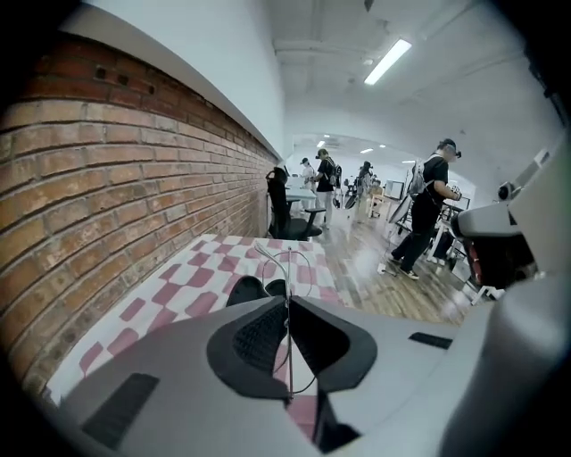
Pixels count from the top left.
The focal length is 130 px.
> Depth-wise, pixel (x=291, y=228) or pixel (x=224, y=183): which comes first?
pixel (x=224, y=183)
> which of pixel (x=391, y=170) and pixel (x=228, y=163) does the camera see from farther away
pixel (x=391, y=170)
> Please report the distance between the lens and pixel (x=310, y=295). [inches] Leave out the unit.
13.2
